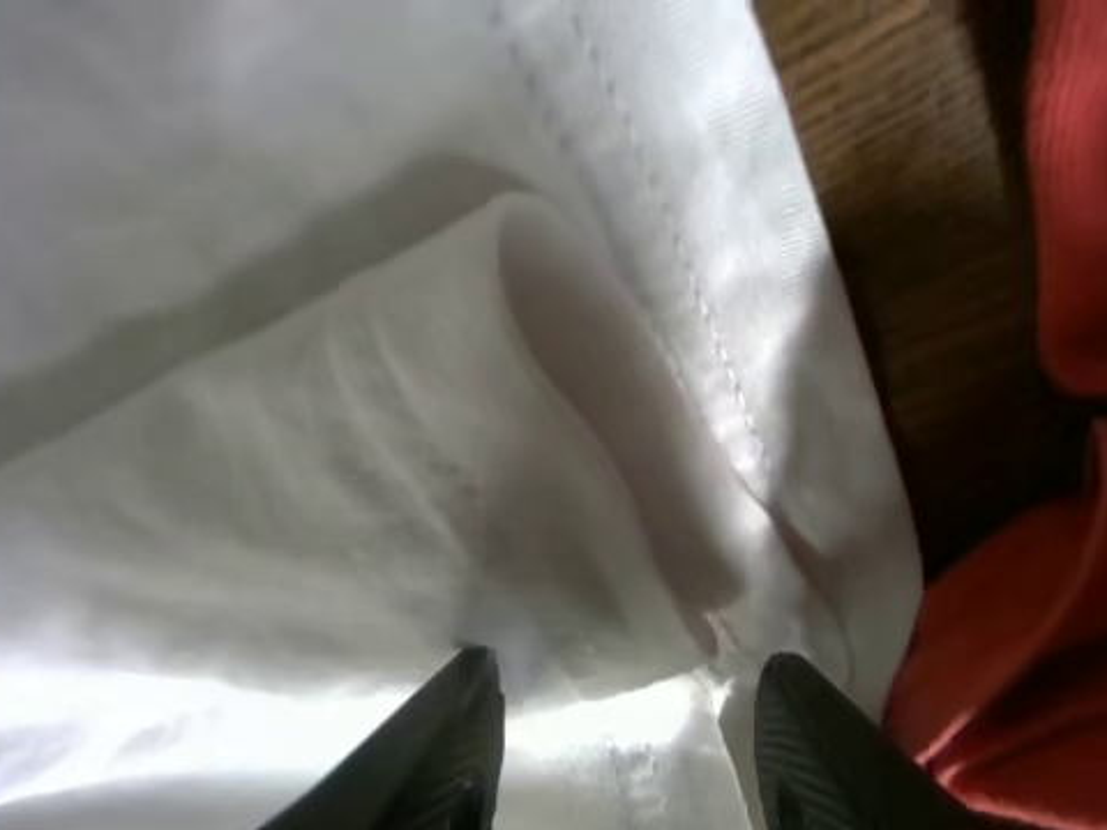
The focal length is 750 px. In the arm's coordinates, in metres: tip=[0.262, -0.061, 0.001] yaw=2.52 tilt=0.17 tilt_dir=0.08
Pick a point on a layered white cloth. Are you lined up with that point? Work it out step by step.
Layered white cloth: pixel (241, 346)
Going straight down, the gripper lands at: (629, 669)
Error right in the picture ≈ -0.048 m
Error up in the picture ≈ 0.039 m
Picture right, in the arm's axes = (cos(yaw), sin(yaw)) = (cos(2.52), sin(2.52)) = (-0.813, 0.582)
Picture up, in the arm's axes = (-sin(yaw), cos(yaw)) = (-0.582, -0.813)
Move = error right × picture right + error up × picture up = -0.048 × (-0.813, 0.582) + 0.039 × (-0.582, -0.813) = (0.016, -0.060) m
Target = tip + move = (0.262, -0.061) + (0.016, -0.060) = (0.278, -0.121) m
Length of the move = √(0.016² + (-0.060)²) = 0.062 m
Lined up (within 0.02 m)? 0.062 ≥ 0.02, so no
